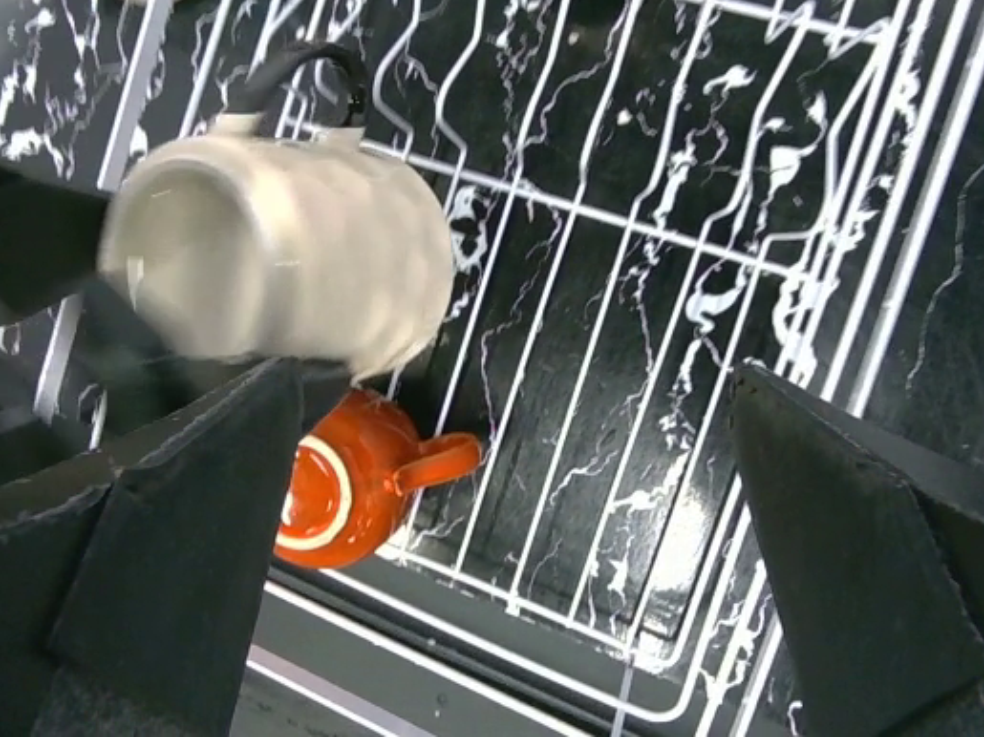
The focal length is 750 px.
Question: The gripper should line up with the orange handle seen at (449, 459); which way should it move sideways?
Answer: left

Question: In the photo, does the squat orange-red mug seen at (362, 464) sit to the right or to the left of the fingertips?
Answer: left

